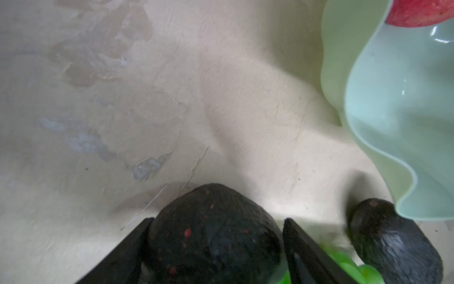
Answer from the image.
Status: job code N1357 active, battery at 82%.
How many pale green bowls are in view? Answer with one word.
One

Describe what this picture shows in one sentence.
A dark, bumpy object that looks like an avocado sits between the gripper's jaws over a pale, scuffed surface, with a light green bowl holding something red nearby.

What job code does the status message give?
The job code is N1357.

